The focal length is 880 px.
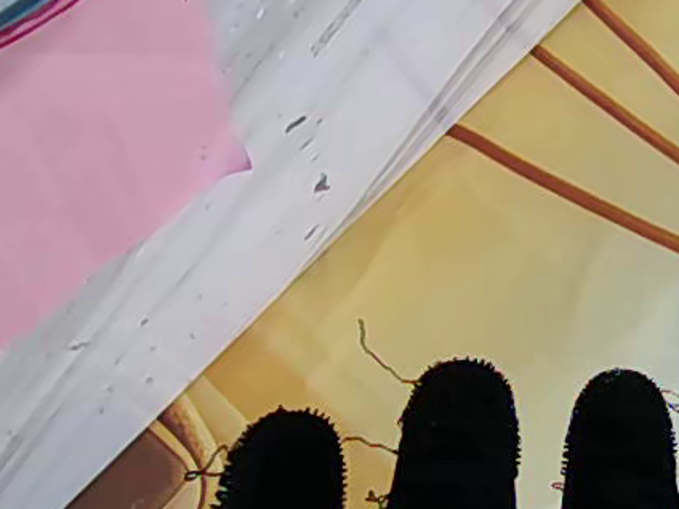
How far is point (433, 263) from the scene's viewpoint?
22.91 inches

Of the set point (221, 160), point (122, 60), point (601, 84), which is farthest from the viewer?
point (601, 84)

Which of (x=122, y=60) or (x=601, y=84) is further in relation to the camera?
(x=601, y=84)

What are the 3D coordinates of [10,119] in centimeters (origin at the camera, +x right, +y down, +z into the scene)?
(-7.8, -3.3, 25.0)

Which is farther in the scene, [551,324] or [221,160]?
[551,324]

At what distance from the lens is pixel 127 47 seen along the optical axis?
263mm

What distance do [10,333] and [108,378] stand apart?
0.377 ft

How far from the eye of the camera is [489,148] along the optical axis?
610 mm

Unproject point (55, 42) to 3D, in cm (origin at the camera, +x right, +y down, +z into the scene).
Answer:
(-6.5, -5.0, 24.0)

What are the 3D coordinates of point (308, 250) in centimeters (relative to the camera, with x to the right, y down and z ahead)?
(-1.5, -0.2, 55.5)

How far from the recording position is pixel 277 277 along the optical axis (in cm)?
55.2

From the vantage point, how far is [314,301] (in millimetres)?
582

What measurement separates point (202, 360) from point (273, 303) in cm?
5.7

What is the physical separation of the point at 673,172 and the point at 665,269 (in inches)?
2.94

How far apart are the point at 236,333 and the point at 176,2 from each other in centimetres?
32.9

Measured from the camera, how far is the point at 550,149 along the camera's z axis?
23.77 inches

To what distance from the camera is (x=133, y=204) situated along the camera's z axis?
1.099 ft

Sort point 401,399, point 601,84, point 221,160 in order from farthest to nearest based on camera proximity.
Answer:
point 601,84 > point 401,399 > point 221,160

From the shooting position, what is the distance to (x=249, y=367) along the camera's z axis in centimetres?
57.1

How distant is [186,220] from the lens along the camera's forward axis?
385 millimetres

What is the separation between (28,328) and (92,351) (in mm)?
67

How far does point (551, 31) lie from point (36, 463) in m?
0.431
